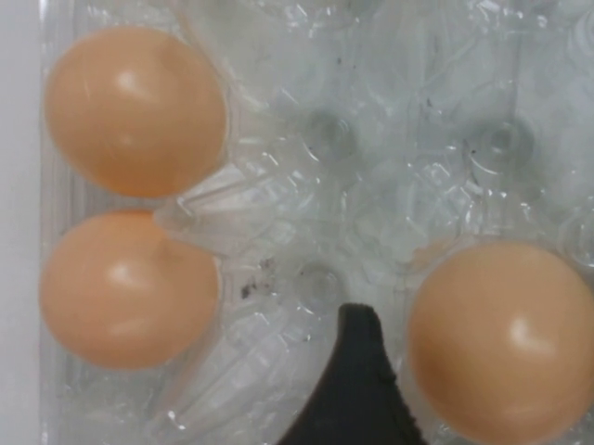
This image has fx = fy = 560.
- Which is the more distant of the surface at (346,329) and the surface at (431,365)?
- the surface at (431,365)
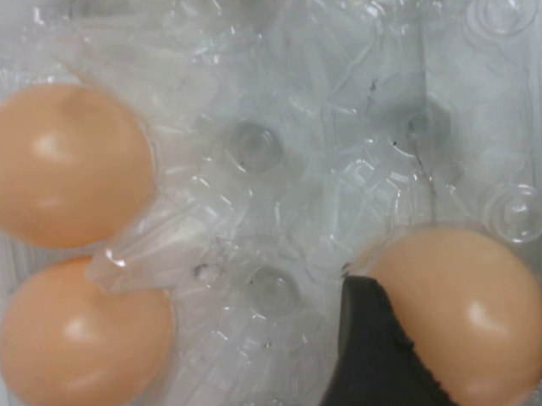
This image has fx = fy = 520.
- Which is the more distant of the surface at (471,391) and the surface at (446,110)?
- the surface at (446,110)
